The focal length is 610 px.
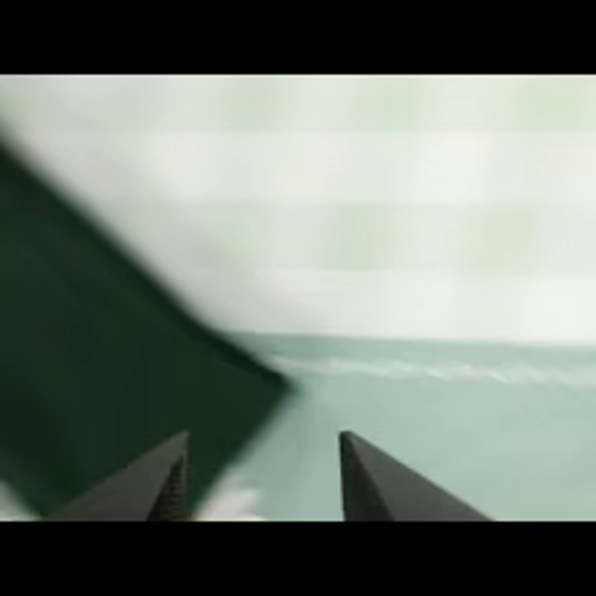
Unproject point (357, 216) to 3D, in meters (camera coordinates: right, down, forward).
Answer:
(0.058, -0.067, 0.357)

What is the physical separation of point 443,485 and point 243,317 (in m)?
0.160

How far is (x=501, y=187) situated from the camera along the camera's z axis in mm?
334

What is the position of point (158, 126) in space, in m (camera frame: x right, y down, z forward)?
(-0.061, -0.125, 0.372)

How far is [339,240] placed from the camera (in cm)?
36.2

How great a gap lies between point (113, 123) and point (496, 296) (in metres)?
0.252

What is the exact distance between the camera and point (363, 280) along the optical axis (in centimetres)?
36.3

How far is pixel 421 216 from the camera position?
34.8 centimetres

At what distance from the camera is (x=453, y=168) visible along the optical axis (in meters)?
0.338

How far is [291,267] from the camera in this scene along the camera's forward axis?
1.219 feet

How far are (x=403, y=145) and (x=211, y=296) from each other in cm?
14.5

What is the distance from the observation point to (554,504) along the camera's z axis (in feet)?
1.180

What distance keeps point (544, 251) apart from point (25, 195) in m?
0.320

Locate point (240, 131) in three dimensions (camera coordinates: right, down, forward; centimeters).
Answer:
(-1.1, -11.8, 36.1)

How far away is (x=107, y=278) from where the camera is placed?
0.399 meters

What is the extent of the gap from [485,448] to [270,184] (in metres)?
0.203

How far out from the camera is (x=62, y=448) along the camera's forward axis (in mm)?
428

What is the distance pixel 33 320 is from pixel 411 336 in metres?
0.250
